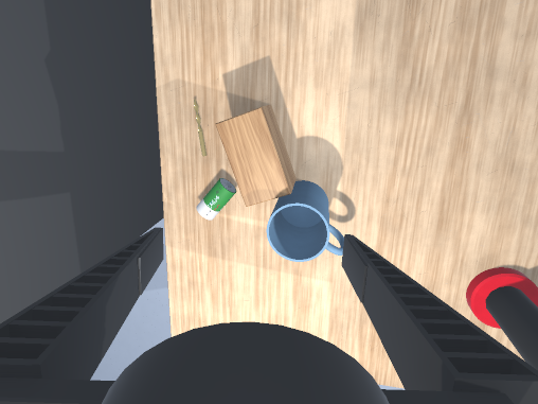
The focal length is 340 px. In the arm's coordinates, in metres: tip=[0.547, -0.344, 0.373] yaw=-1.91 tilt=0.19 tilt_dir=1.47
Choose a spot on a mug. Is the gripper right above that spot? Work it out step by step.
Mug: at (302, 224)
Going straight down, the gripper lands at: (301, 143)
Offset right in the image ~ 0.011 m
Offset up in the image ~ -0.124 m
Image right, in the arm's axes = (cos(yaw), sin(yaw)) = (cos(-1.91), sin(-1.91)) = (-0.333, -0.943)
Image up, in the arm's axes = (-sin(yaw), cos(yaw)) = (0.943, -0.333)
Move = offset right * image right + offset up * image up = 0.011 * (-0.333, -0.943) + (-0.124) * (0.943, -0.333) = (-0.121, 0.031) m
Target = tip + move = (0.547, -0.344) + (-0.121, 0.031) = (0.426, -0.313) m
Distance to move = sqrt((-0.121)**2 + 0.031**2) = 0.125 m
Lined up (within 0.02 m)? 0.125 >= 0.02, so no
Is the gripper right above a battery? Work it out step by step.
Battery: at (216, 198)
Going straight down, the gripper lands at: (301, 143)
Offset right in the image ~ -0.118 m
Offset up in the image ~ -0.086 m
Image right, in the arm's axes = (cos(yaw), sin(yaw)) = (cos(-1.91), sin(-1.91)) = (-0.333, -0.943)
Image up, in the arm's axes = (-sin(yaw), cos(yaw)) = (0.943, -0.333)
Move = offset right * image right + offset up * image up = -0.118 * (-0.333, -0.943) + (-0.086) * (0.943, -0.333) = (-0.042, 0.140) m
Target = tip + move = (0.547, -0.344) + (-0.042, 0.140) = (0.505, -0.204) m
Distance to move = sqrt((-0.042)**2 + 0.140**2) = 0.146 m
Lined up (within 0.02 m)? 0.146 >= 0.02, so no
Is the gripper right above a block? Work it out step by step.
Block: at (257, 155)
Going straight down, the gripper lands at: (301, 143)
Offset right in the image ~ -0.048 m
Offset up in the image ~ -0.005 m
Image right, in the arm's axes = (cos(yaw), sin(yaw)) = (cos(-1.91), sin(-1.91)) = (-0.333, -0.943)
Image up, in the arm's axes = (-sin(yaw), cos(yaw)) = (0.943, -0.333)
Move = offset right * image right + offset up * image up = -0.048 * (-0.333, -0.943) + (-0.005) * (0.943, -0.333) = (0.011, 0.047) m
Target = tip + move = (0.547, -0.344) + (0.011, 0.047) = (0.558, -0.297) m
Distance to move = sqrt(0.011**2 + 0.047**2) = 0.048 m
Lined up (within 0.02 m)? 0.048 >= 0.02, so no
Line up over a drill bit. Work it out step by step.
Drill bit: at (199, 129)
Going straight down, the gripper lands at: (301, 143)
Offset right in the image ~ -0.155 m
Offset up in the image ~ 0.011 m
Image right, in the arm's axes = (cos(yaw), sin(yaw)) = (cos(-1.91), sin(-1.91)) = (-0.333, -0.943)
Image up, in the arm's axes = (-sin(yaw), cos(yaw)) = (0.943, -0.333)
Move = offset right * image right + offset up * image up = -0.155 * (-0.333, -0.943) + 0.011 * (0.943, -0.333) = (0.062, 0.143) m
Target = tip + move = (0.547, -0.344) + (0.062, 0.143) = (0.609, -0.201) m
Distance to move = sqrt(0.062**2 + 0.143**2) = 0.156 m
Already lined up (within 0.02 m)? 0.156 >= 0.02, so no
